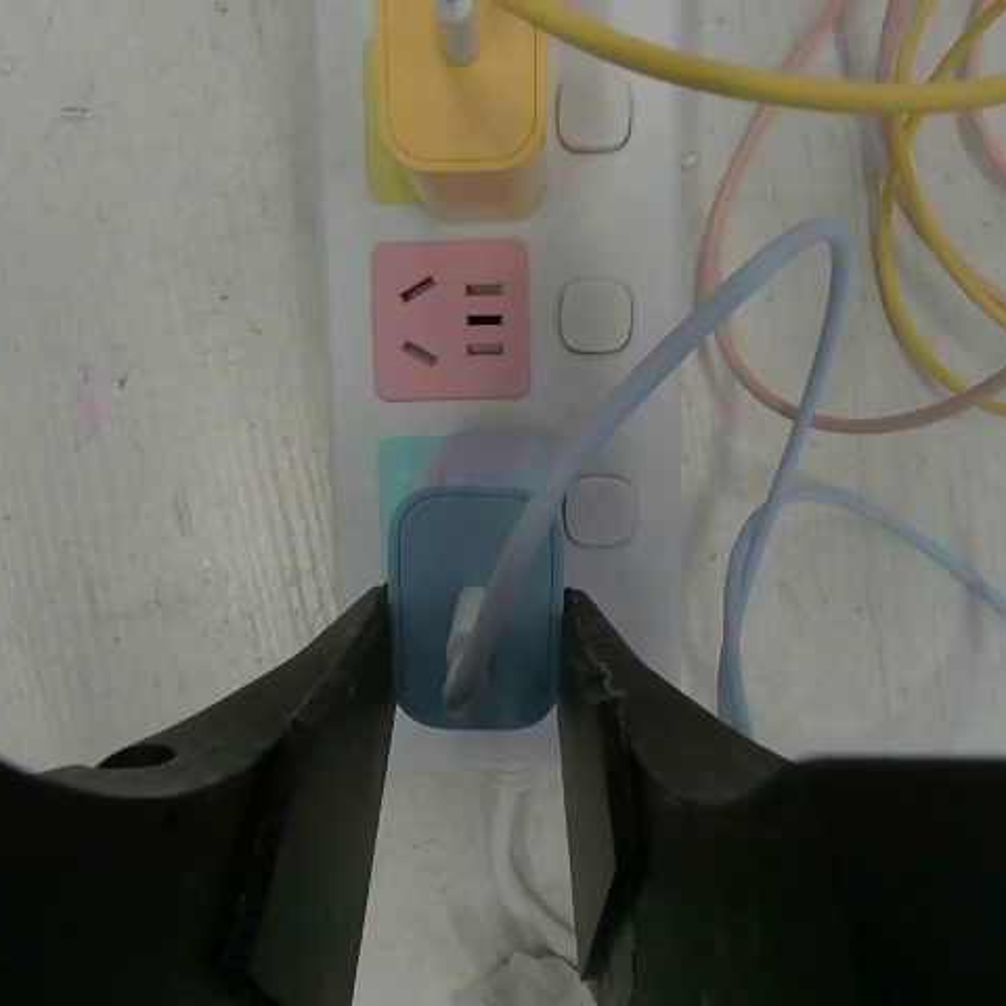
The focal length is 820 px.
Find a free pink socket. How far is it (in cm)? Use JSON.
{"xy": [451, 298], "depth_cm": 18.0}
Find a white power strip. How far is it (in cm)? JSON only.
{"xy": [604, 221], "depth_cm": 18.5}
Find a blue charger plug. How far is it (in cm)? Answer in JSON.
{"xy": [451, 529], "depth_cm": 13.2}
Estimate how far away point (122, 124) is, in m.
0.20
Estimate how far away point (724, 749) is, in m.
0.08
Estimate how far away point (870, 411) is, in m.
0.20
